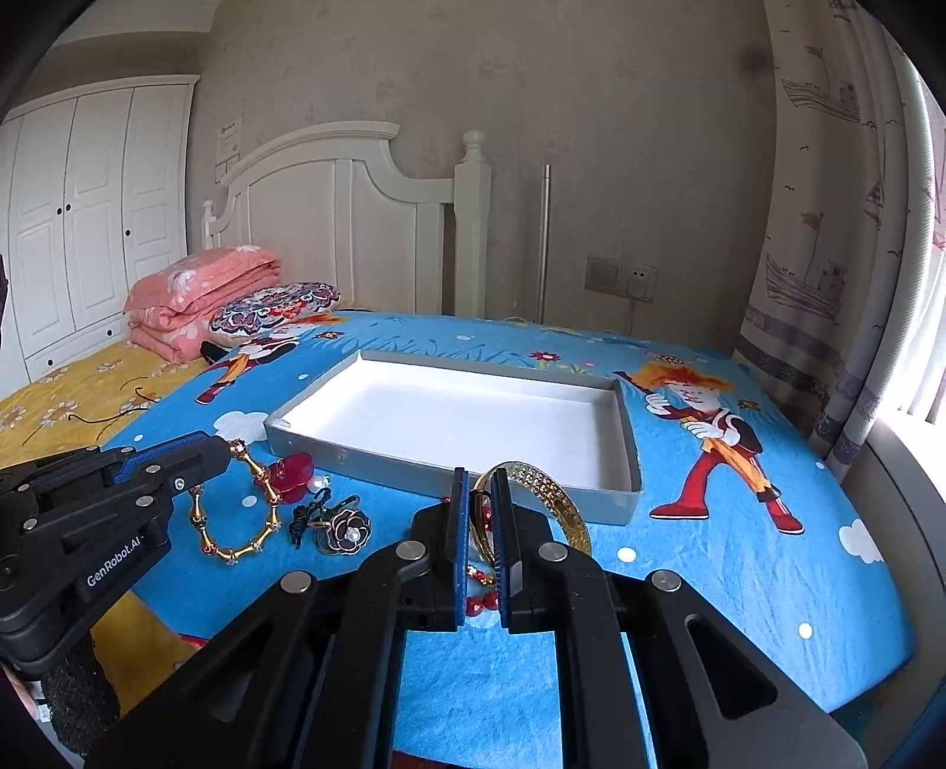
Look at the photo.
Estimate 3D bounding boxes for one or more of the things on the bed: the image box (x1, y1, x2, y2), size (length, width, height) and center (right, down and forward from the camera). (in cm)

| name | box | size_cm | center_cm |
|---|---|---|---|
| black flower hair tie | [289, 487, 371, 555] | [5.1, 4.6, 2.7] | [-9.0, 8.5, 21.2] |

